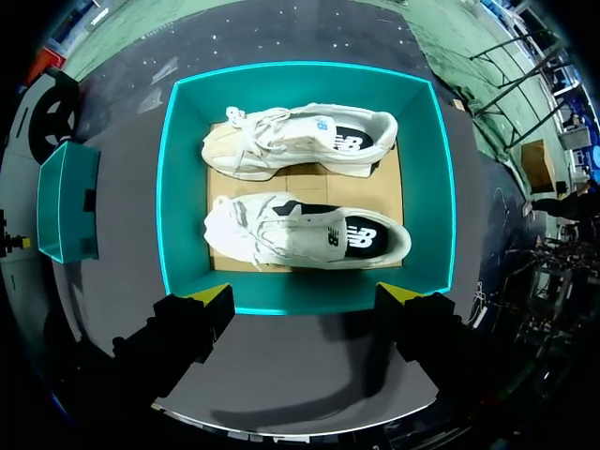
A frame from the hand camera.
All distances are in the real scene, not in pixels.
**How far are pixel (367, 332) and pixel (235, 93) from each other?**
~48.9 cm

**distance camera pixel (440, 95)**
~115.5 cm

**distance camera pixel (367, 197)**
~33.4 cm

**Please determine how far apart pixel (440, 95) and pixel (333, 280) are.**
~179.8 cm

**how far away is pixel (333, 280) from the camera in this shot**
~28.1 cm

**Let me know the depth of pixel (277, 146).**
~22.9 cm

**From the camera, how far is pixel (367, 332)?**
~34.1 cm

